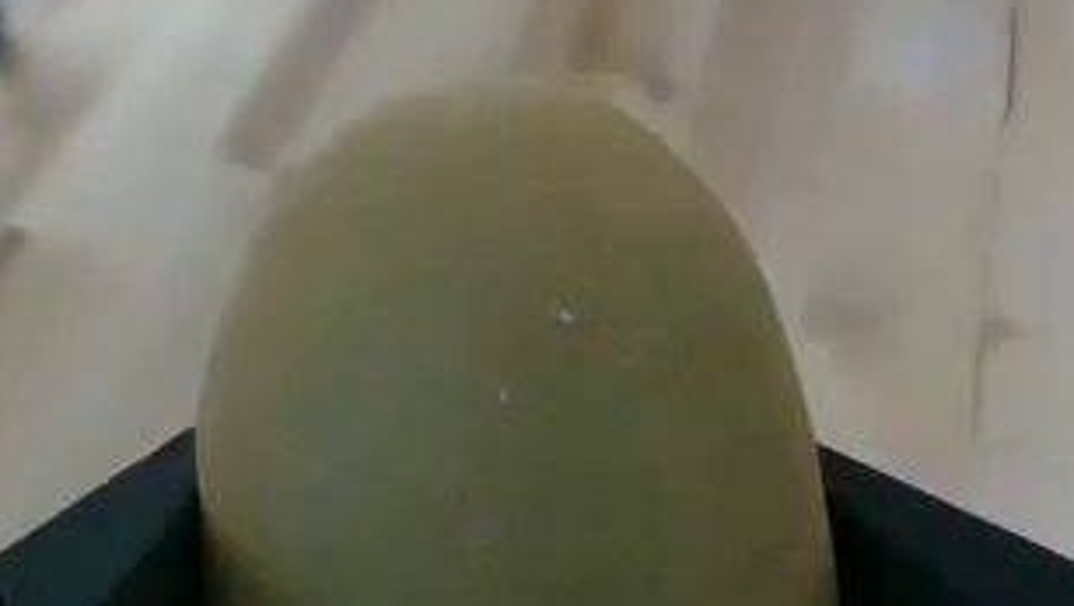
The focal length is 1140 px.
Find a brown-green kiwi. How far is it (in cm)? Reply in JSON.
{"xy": [512, 485], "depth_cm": 7.6}
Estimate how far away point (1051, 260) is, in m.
0.312
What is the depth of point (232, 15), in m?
0.380
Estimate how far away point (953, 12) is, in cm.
38.0
